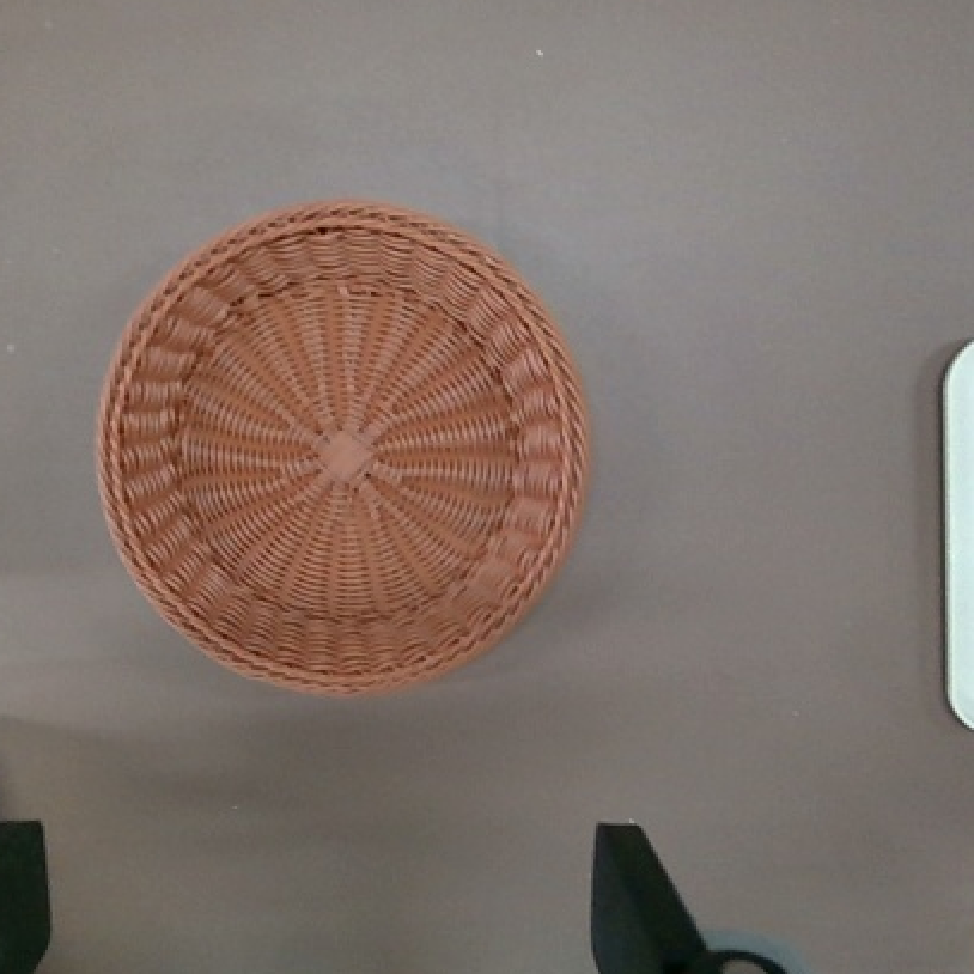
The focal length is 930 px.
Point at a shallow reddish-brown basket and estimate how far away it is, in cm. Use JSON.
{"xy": [345, 419], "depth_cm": 59.6}
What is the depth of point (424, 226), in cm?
53.4
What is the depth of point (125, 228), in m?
0.589
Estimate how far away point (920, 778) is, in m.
0.631
